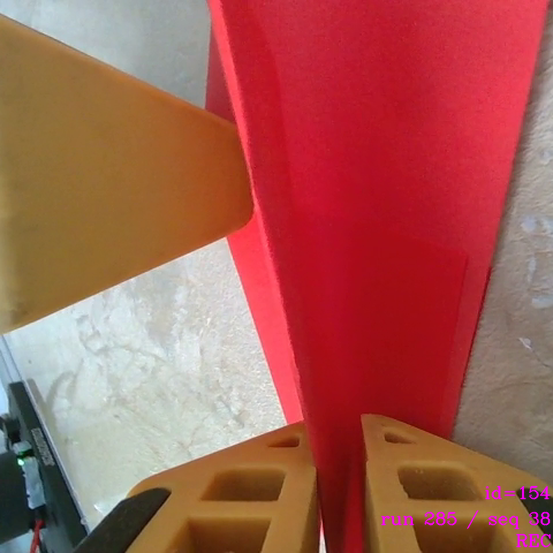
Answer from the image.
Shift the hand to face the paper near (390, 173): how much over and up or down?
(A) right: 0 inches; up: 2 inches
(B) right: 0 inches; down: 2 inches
(A) right: 0 inches; up: 2 inches
